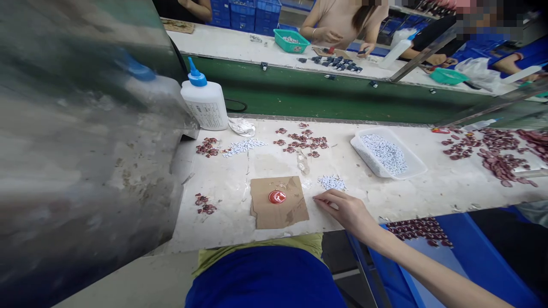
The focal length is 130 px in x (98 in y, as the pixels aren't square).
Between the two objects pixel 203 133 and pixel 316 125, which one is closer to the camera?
pixel 203 133

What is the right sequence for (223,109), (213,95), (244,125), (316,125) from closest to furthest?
(213,95) < (223,109) < (244,125) < (316,125)

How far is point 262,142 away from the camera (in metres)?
0.385

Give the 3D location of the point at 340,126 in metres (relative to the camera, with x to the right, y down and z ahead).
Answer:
(0.254, -0.138, 0.482)

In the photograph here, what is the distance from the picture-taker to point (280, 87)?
54.5 centimetres

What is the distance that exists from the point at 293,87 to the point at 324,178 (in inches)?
20.04

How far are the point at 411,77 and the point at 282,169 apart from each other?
3.922ft

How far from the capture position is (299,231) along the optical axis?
0.290 meters

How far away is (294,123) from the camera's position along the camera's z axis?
44.2 cm

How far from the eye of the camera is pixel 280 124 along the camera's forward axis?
1.403 ft

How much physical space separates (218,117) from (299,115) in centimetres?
28.6

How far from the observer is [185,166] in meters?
0.315

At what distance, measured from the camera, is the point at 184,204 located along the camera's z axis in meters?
0.281

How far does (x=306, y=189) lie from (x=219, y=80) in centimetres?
57.8

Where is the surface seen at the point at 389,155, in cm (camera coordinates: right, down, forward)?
(37.2, 0.1, 41.7)

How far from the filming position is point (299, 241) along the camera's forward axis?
41.2 centimetres

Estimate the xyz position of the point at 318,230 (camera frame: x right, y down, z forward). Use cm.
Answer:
(10.8, 22.5, 30.0)

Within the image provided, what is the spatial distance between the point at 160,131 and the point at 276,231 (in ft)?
1.069

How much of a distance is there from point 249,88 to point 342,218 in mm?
597

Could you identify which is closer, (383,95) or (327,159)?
(327,159)

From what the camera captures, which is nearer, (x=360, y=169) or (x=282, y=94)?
(x=360, y=169)

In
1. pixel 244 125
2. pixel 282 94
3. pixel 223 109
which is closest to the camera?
pixel 223 109

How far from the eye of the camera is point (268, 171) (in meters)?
0.349
